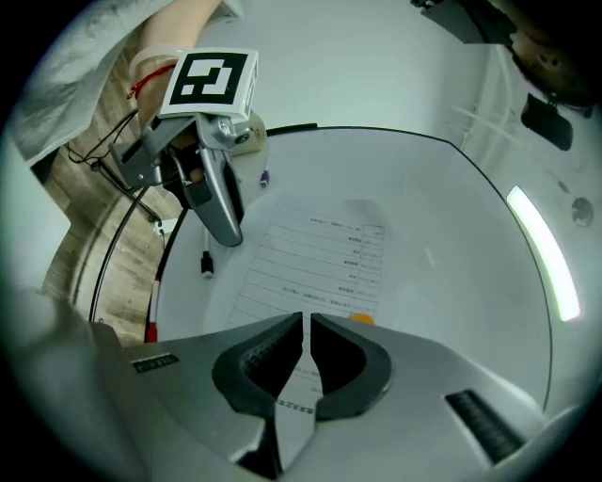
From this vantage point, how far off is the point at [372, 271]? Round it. 16 cm
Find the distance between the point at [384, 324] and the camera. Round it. 13 cm
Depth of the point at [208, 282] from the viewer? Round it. 17 cm
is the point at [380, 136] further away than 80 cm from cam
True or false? False
